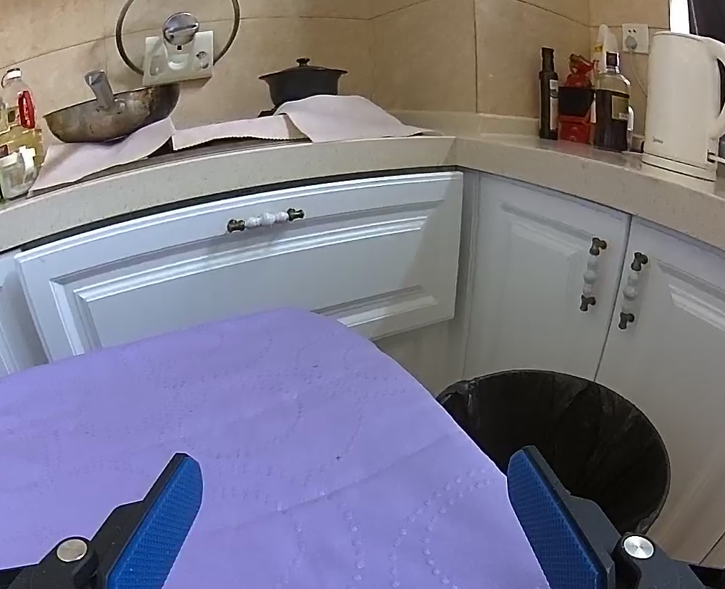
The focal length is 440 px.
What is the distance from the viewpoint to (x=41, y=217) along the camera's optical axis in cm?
51.8

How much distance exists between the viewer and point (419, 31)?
0.994m

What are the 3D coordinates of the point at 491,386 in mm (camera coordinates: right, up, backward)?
(157, -109, -506)

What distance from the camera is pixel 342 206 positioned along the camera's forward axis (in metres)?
0.716

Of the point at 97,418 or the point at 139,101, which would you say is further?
the point at 139,101

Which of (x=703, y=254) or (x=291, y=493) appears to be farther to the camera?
(x=703, y=254)

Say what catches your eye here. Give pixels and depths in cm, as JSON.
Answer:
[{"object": "purple cloth", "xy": [176, 434], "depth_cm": 31.7}, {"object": "bin", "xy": [577, 434], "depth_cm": 48.8}]

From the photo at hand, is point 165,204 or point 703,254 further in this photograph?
point 165,204

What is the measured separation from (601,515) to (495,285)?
0.792 meters

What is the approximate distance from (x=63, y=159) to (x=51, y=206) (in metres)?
0.195

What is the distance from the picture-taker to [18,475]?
256mm

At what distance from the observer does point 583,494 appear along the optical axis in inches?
18.32

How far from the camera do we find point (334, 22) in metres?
1.144

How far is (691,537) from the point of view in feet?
1.535

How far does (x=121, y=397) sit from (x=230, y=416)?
11.9 centimetres

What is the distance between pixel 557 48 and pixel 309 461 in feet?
3.737

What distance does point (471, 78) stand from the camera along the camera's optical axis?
0.893 metres

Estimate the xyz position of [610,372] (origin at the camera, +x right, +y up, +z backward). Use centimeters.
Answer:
(40.1, -11.7, -61.9)
